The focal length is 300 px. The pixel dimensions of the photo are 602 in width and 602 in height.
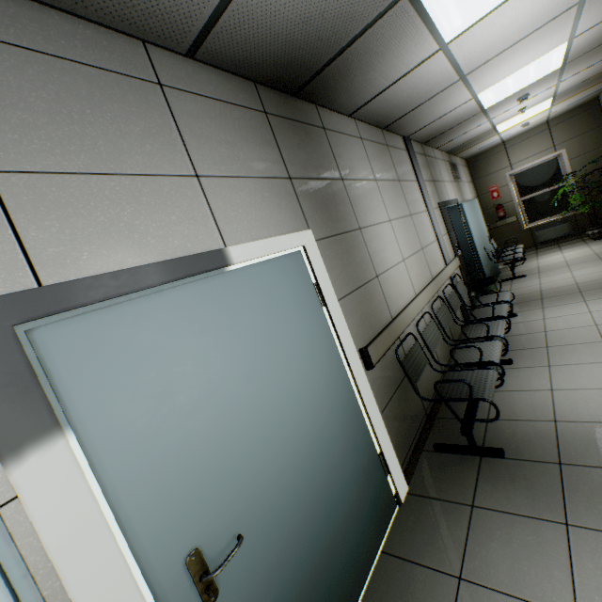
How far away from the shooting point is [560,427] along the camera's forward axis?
2439mm

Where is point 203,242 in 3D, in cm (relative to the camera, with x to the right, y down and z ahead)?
(-50, -30, 153)

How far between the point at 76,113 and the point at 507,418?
3.69 m

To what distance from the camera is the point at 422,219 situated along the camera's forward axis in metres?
4.49

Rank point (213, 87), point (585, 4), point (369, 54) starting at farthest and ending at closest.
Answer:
1. point (585, 4)
2. point (369, 54)
3. point (213, 87)

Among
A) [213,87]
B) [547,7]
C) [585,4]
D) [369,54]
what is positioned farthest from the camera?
[585,4]

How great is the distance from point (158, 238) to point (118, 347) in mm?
513

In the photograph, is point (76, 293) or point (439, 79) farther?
point (439, 79)

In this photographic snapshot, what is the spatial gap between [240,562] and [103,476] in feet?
2.37

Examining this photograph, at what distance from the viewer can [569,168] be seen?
8.05m

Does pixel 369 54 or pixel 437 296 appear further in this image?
pixel 437 296

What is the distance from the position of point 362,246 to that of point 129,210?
2033 millimetres

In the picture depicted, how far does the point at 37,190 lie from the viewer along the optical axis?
1.06 meters

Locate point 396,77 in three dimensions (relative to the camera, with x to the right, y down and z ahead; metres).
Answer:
(0.89, -2.09, 2.81)

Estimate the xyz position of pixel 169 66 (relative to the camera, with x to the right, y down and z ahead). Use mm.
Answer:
(-708, -1265, 1623)

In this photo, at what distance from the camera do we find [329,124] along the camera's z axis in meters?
2.90

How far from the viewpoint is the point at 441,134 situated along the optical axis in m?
5.33

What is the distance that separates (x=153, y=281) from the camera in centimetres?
127

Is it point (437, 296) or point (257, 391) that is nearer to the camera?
point (257, 391)

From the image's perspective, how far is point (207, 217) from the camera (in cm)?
158

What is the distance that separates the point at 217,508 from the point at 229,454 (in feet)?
0.66

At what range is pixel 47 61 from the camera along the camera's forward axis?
118 cm

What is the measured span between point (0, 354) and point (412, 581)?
2.32 meters
